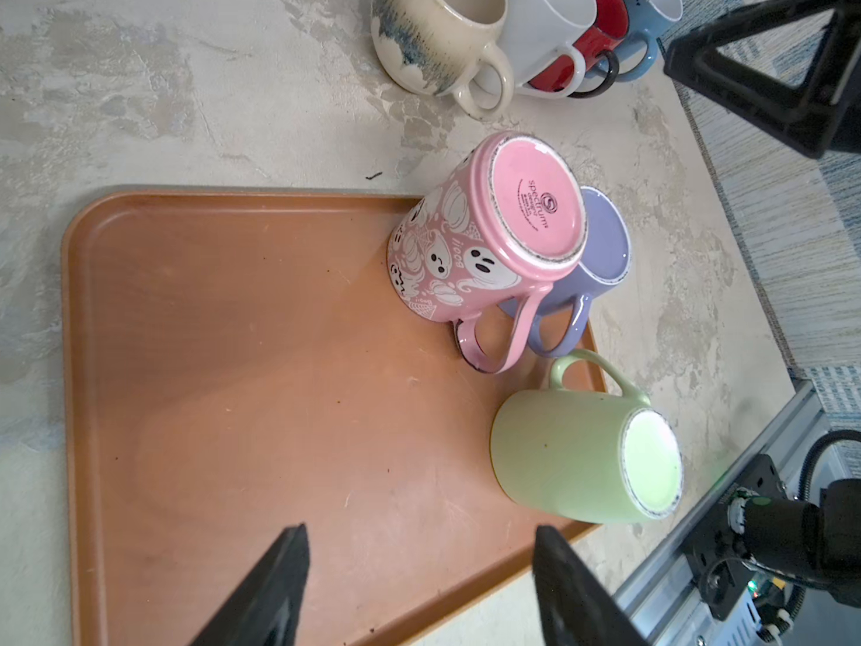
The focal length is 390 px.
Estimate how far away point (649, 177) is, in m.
0.515
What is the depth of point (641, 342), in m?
0.426
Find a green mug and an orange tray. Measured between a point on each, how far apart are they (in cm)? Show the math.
Green mug: pixel (567, 457), depth ~ 24.4 cm
Orange tray: pixel (223, 372), depth ~ 23.1 cm
Offset across the image ~ 21.4 cm
Depth offset = 24.4 - 23.1 = 1.3 cm
Straight-line distance = sqrt(offset across the image**2 + depth offset**2) = sqrt(21.4**2 + 1.3**2) = 21.4 cm
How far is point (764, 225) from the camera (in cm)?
60.0
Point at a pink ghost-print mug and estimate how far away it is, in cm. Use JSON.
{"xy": [477, 232], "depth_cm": 20.6}
